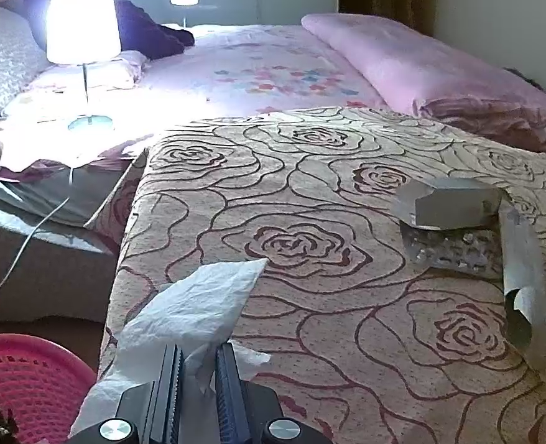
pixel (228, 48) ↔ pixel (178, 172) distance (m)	1.41
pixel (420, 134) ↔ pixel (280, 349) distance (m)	0.36
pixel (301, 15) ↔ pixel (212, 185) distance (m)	3.54
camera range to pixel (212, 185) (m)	0.30
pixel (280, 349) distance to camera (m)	0.19
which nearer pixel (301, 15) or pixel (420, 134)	pixel (420, 134)
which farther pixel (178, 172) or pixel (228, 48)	pixel (228, 48)
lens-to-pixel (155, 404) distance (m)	0.08
